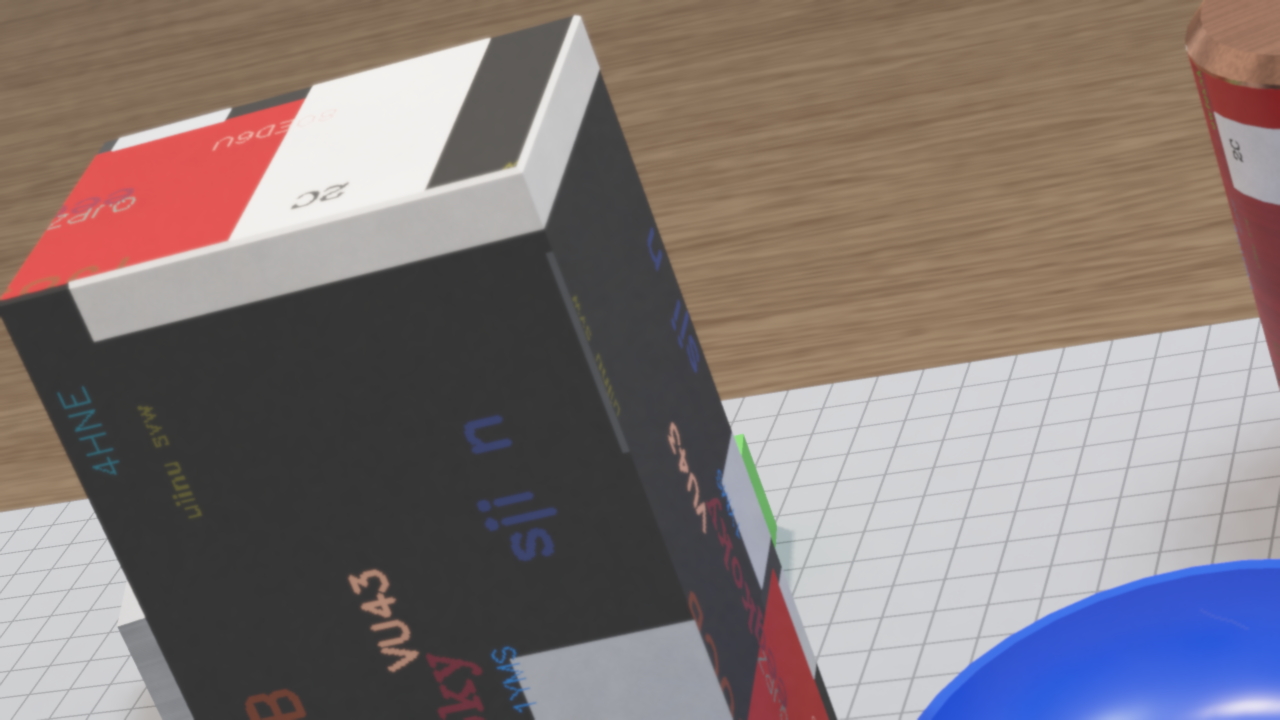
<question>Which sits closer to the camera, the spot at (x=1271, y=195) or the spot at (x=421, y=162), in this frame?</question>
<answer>the spot at (x=421, y=162)</answer>
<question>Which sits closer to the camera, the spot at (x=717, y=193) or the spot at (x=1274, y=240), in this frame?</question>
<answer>the spot at (x=1274, y=240)</answer>
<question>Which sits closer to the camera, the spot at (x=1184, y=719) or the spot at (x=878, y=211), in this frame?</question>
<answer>the spot at (x=1184, y=719)</answer>
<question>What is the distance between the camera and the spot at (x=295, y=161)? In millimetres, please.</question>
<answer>520mm</answer>
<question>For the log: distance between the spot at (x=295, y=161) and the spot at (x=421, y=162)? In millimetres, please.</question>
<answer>31mm</answer>
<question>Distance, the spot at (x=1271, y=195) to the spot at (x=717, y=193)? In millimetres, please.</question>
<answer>2463mm</answer>
